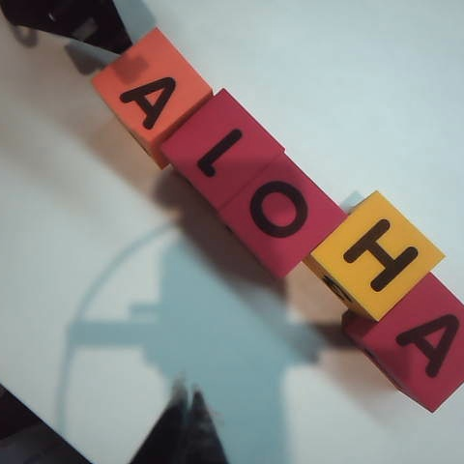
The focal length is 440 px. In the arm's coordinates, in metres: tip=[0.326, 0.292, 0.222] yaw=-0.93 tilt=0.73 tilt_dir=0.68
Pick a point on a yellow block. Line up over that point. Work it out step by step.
Yellow block: at (375, 256)
Spot straight below the gripper: (229, 341)
Offset right in the picture ≈ 0.079 m
Offset up in the picture ≈ 0.049 m
Picture right, in the arm's axes = (cos(yaw), sin(yaw)) = (cos(-0.93), sin(-0.93)) = (0.598, -0.802)
Picture up, in the arm's axes = (-sin(yaw), cos(yaw)) = (0.802, 0.598)
Move = offset right · picture right + offset up · picture up = 0.079 · (0.598, -0.802) + 0.049 · (0.802, 0.598) = (0.087, -0.034) m
New position = tip + move = (0.326, 0.292) + (0.087, -0.034) = (0.413, 0.258) m
Length of the move = √(0.087² + (-0.034)²) = 0.093 m
Lined up before the move (within 0.02 m)? 0.093 ≥ 0.02, so no
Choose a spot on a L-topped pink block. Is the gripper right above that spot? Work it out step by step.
L-topped pink block: at (220, 149)
Spot straight below the gripper: (229, 341)
Offset right in the picture ≈ -0.004 m
Offset up in the picture ≈ 0.107 m
Picture right, in the arm's axes = (cos(yaw), sin(yaw)) = (cos(-0.93), sin(-0.93)) = (0.598, -0.802)
Picture up, in the arm's axes = (-sin(yaw), cos(yaw)) = (0.802, 0.598)
Move = offset right · picture right + offset up · picture up = -0.004 · (0.598, -0.802) + 0.107 · (0.802, 0.598) = (0.083, 0.067) m
New position = tip + move = (0.326, 0.292) + (0.083, 0.067) = (0.409, 0.359) m
Length of the move = √(0.083² + 0.067²) = 0.107 m
Lined up (within 0.02 m)? 0.107 ≥ 0.02, so no
